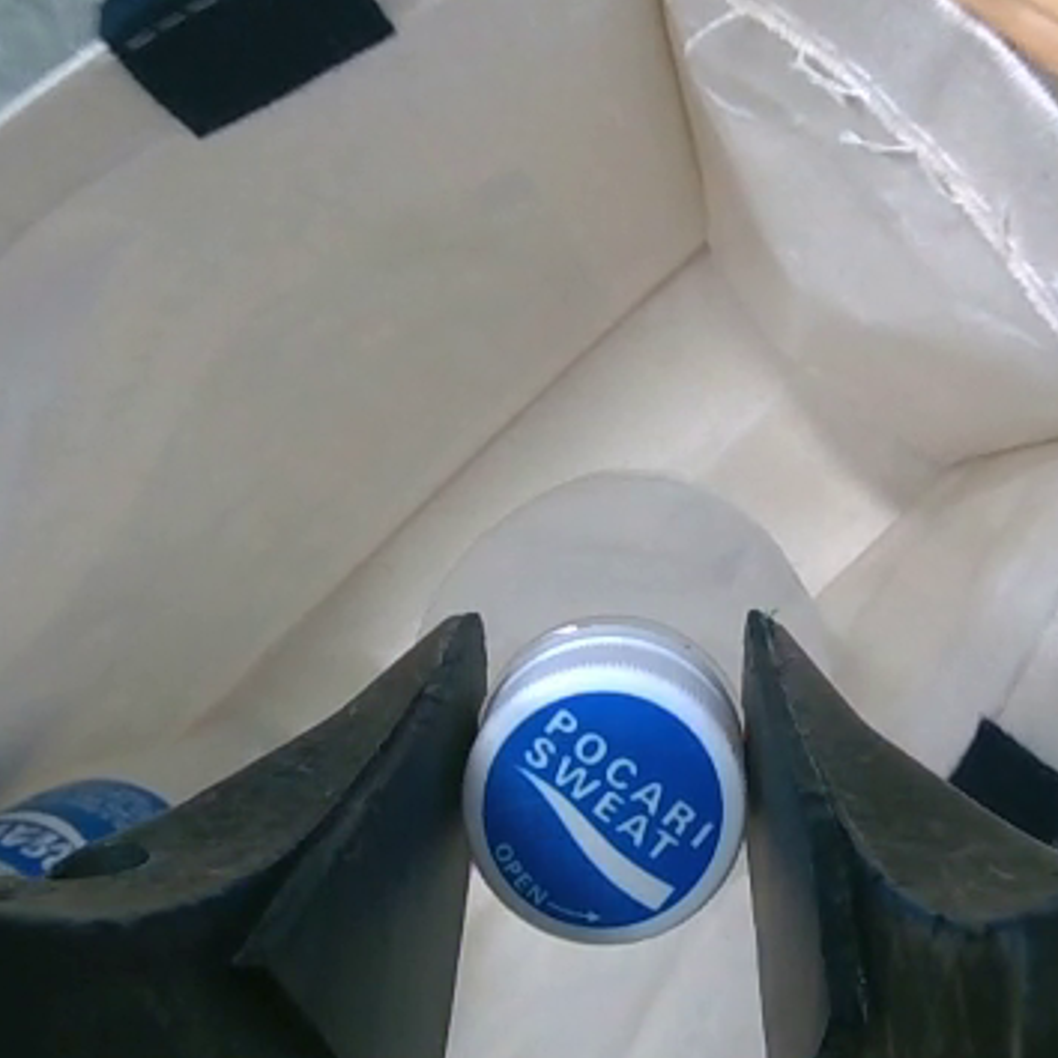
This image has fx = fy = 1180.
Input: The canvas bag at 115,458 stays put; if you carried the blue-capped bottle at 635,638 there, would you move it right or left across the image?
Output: left
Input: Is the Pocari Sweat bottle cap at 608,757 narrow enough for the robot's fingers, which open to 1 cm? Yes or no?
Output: no
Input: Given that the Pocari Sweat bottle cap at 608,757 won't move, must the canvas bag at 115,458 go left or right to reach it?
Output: right
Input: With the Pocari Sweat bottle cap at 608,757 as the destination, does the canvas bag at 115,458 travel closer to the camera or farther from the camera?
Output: closer
